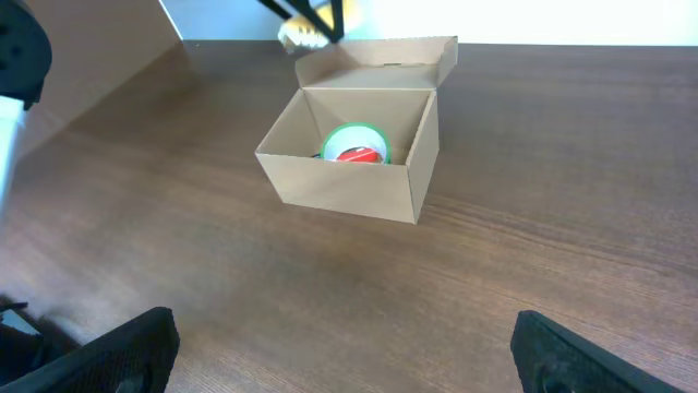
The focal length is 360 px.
[request] Is the tape roll @ (354, 135) beyond where the jaws end up after a 900mm advance along their pointing direction? Format: JSON
[reply] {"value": false}
[request] how far is the tape roll @ (354, 135) off the gripper centerline, left or right in mm? Format: JSON Positive means right.
[reply] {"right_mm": 9}
